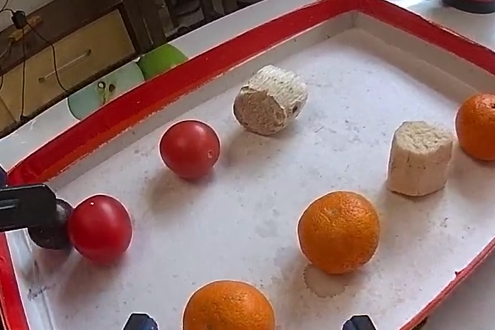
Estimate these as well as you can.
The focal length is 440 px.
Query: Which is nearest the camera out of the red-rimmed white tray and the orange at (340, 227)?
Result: orange
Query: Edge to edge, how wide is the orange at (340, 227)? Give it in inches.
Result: 1.3
